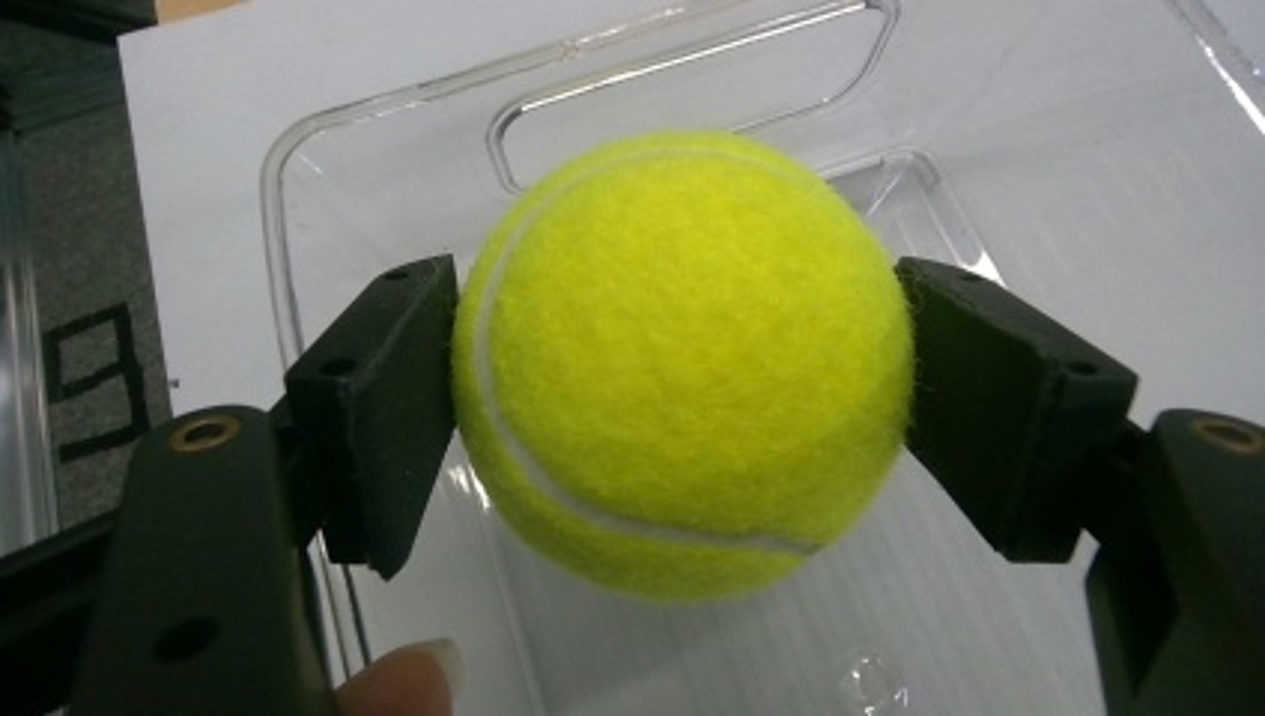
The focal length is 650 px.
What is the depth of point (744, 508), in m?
0.09
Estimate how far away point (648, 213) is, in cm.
8.8
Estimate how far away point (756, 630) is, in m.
0.15
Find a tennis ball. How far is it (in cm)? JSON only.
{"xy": [681, 344], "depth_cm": 8.3}
